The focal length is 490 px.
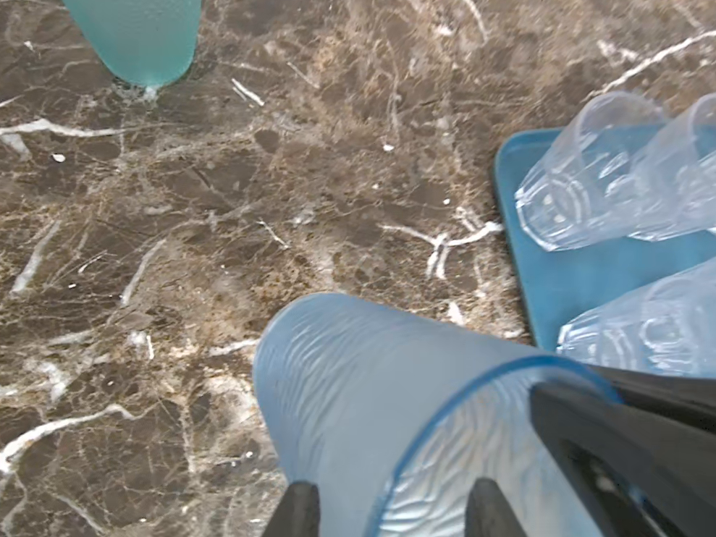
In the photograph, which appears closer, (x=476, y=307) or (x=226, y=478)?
(x=226, y=478)

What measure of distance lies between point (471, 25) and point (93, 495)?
1.319 ft

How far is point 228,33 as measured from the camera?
0.341m

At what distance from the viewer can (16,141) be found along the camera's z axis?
0.969 feet

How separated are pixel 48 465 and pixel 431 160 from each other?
288mm

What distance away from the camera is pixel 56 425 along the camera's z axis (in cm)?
27.4

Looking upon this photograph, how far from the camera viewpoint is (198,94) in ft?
1.073

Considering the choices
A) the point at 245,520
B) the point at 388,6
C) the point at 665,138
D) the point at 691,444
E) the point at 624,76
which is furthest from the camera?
the point at 624,76

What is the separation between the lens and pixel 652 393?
4.67 inches

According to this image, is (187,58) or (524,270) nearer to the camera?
(187,58)

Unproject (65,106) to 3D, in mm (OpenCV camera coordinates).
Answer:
(-177, -94, 305)

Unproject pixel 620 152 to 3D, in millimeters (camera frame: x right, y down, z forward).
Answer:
(188, -78, 331)

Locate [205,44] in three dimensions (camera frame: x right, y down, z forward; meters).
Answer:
(-0.104, -0.146, 0.335)

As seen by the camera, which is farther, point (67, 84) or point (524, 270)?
point (524, 270)

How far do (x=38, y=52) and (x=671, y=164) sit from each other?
0.408m

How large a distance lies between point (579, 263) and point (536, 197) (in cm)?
6.9

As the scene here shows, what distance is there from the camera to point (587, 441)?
0.401 feet

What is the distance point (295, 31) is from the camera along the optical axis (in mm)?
354

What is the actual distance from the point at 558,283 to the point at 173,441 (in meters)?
0.274

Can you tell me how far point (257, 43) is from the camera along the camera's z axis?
1.131 ft

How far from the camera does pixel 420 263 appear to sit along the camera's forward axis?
34.1 cm

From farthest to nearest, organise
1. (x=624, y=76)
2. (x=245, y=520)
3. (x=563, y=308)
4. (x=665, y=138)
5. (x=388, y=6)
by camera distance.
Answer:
(x=624, y=76) > (x=388, y=6) > (x=563, y=308) > (x=665, y=138) > (x=245, y=520)

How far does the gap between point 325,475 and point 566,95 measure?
1.279 feet
